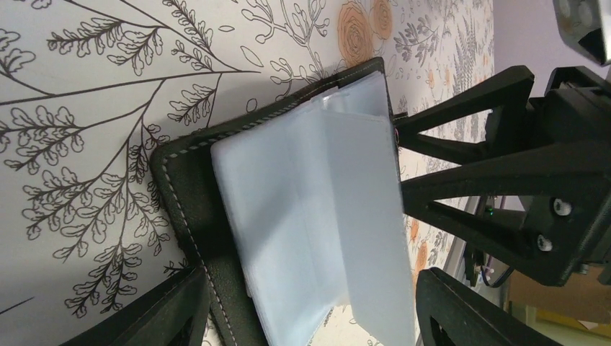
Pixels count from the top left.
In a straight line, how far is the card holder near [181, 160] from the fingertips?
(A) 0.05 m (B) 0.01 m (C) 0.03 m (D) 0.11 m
A
